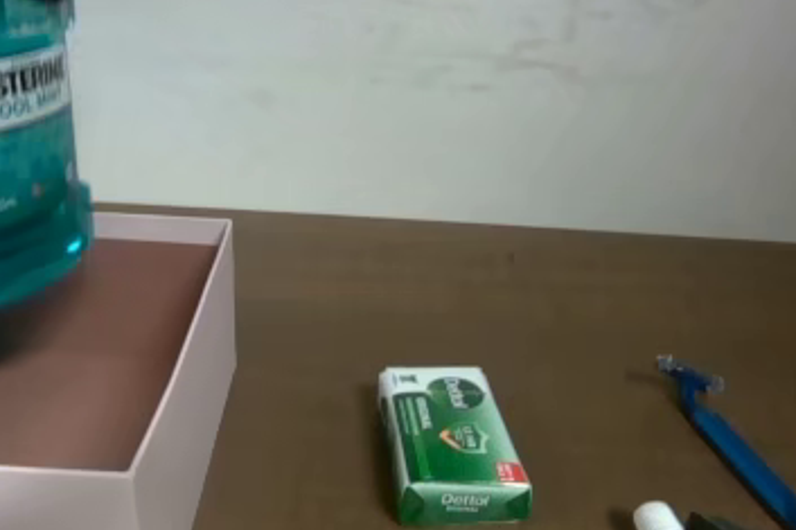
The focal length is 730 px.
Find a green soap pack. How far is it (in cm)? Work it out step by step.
Pixel: (461, 477)
Opposite edges: (391, 448), (510, 440)
Apparent size = √((510 - 391)² + (448 - 440)²) = 119 px
Physical size ≈ 5.4 cm
Distance from the camera = focal length × physical size / apparent size = 730 × 5.4 / 119 = 33.1 cm
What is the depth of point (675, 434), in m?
0.383
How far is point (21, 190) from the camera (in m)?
0.275
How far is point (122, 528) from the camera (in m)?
0.225
